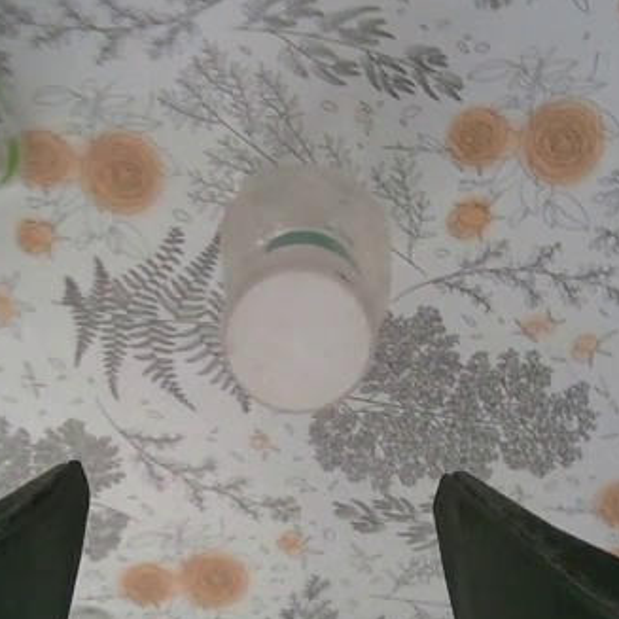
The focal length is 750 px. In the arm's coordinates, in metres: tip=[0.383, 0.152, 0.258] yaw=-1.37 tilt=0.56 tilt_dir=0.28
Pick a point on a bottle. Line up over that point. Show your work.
Bottle: pixel (307, 265)
Spot straight below the gripper: (268, 409)
Error right in the image ≈ 0.008 m
Error up in the image ≈ 0.036 m
Image right, in the arm's axes = (cos(yaw), sin(yaw)) = (cos(-1.37), sin(-1.37)) = (0.199, -0.980)
Image up, in the arm's axes = (-sin(yaw), cos(yaw)) = (0.980, 0.199)
Move = error right * image right + error up * image up = 0.008 * (0.199, -0.980) + 0.036 * (0.980, 0.199) = (0.037, -0.001) m
New position = tip + move = (0.383, 0.152) + (0.037, -0.001) = (0.420, 0.151) m
Length of the move = sqrt(0.037^2 + (-0.001)^2) = 0.037 m
Lined up before the move (within 0.02 m)? 0.037 >= 0.02, so no
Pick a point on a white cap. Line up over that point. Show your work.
White cap: pixel (298, 330)
Spot straight below the gripper: (268, 409)
Error right in the image ≈ 0.007 m
Error up in the image ≈ 0.020 m
Image right, in the arm's axes = (cos(yaw), sin(yaw)) = (cos(-1.37), sin(-1.37)) = (0.199, -0.980)
Image up, in the arm's axes = (-sin(yaw), cos(yaw)) = (0.980, 0.199)
Move = error right * image right + error up * image up = 0.007 * (0.199, -0.980) + 0.020 * (0.980, 0.199) = (0.021, -0.003) m
New position = tip + move = (0.383, 0.152) + (0.021, -0.003) = (0.404, 0.149) m
Length of the move = sqrt(0.021^2 + (-0.003)^2) = 0.021 m
Lined up before the move (within 0.02 m)? 0.021 >= 0.02, so no
